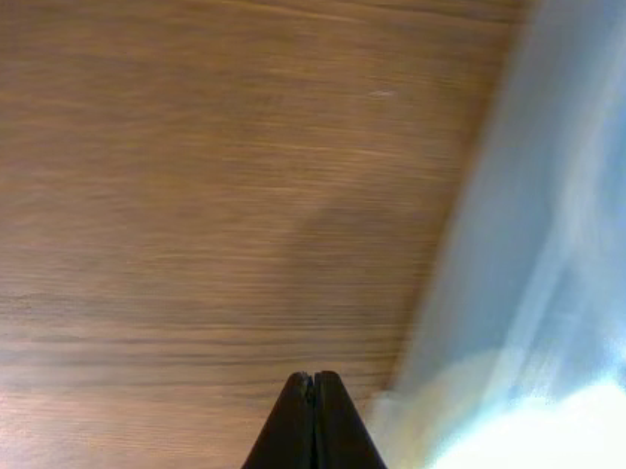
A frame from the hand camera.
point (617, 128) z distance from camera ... 0.208 m
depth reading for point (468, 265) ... 0.219 m
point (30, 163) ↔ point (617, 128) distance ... 0.253 m
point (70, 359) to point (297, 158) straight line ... 0.138 m
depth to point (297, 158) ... 0.208 m
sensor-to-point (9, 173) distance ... 0.205 m
